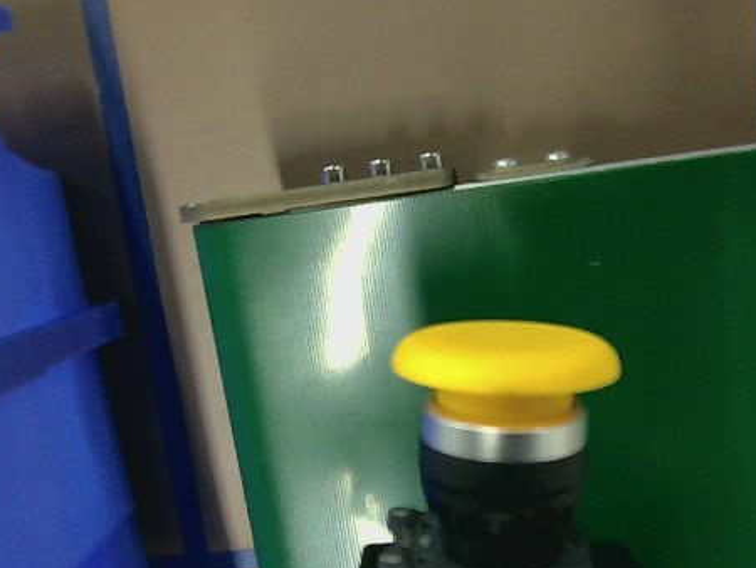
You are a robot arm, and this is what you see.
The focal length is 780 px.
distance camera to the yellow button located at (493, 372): 5.3in
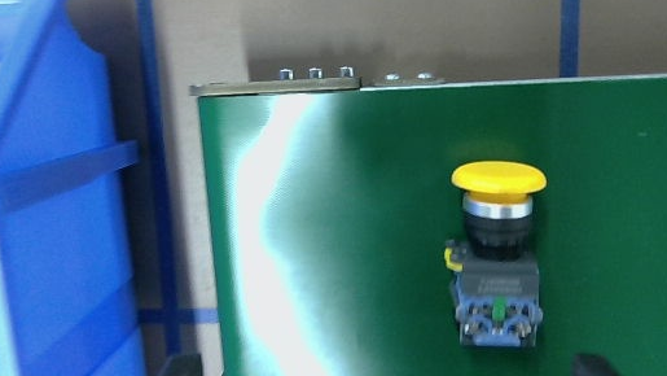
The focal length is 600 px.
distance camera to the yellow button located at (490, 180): 10.5in
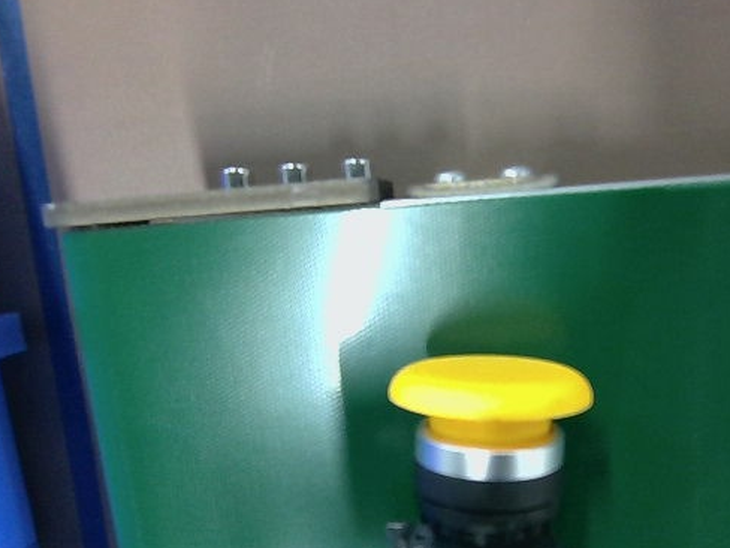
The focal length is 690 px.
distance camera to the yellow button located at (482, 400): 5.3in
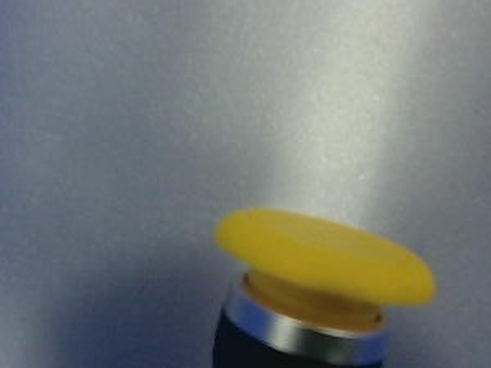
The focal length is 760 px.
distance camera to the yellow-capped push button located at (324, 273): 5.7in
